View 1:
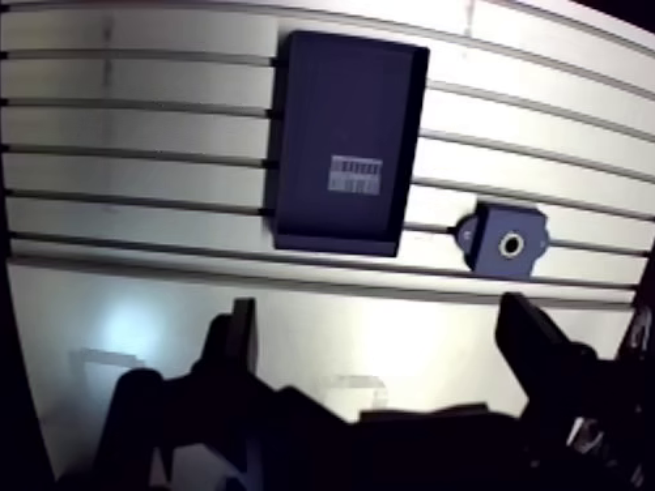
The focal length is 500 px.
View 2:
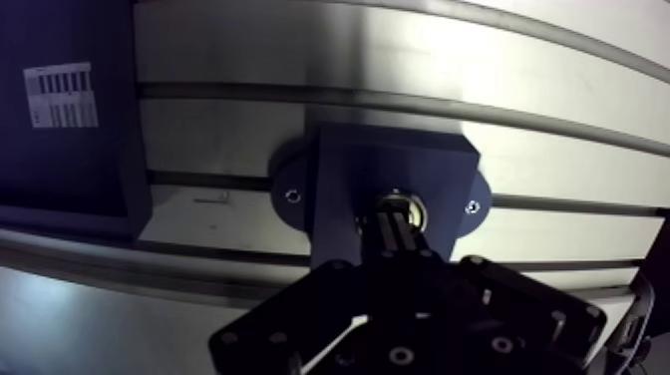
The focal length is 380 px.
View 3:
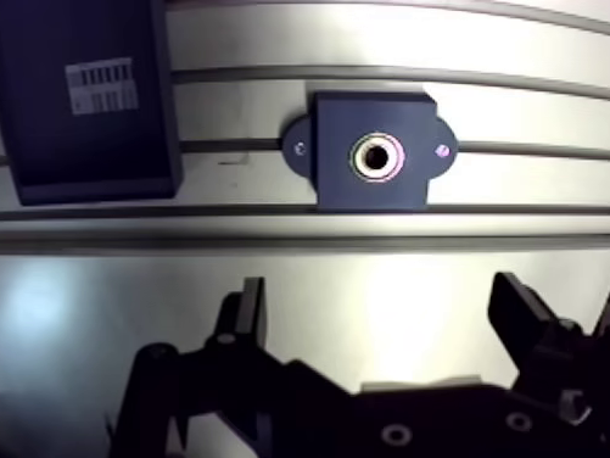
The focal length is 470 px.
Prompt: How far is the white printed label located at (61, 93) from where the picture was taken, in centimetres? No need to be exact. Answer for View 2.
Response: 17

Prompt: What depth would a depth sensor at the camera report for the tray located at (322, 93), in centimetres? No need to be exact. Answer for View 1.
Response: 45

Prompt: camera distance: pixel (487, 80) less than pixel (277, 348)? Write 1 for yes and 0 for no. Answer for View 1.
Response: 1

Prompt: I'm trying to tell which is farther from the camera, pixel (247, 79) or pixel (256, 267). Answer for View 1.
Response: pixel (256, 267)

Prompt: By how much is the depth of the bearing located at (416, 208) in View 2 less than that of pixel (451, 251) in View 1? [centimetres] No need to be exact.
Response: 37

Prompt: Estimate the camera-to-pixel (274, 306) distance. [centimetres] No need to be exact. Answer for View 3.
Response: 37

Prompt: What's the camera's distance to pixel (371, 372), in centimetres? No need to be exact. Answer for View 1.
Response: 59

